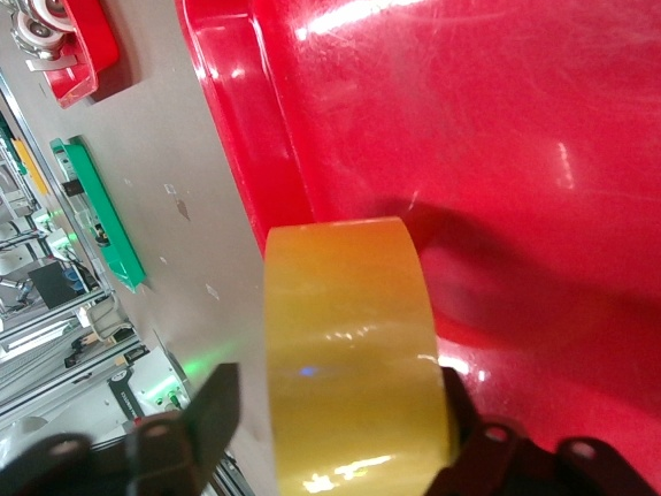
what is distance of the tray at x=576, y=119 to the camera
0.123 meters

Horizontal alignment with the tray at x=576, y=119 requires moving which way, left or right?
right

If the end effector wanted to touch the tape at x=346, y=346, how should it shift along each of its own axes?
right: 0.004 meters / up: 0.030 meters / back: 0.037 meters

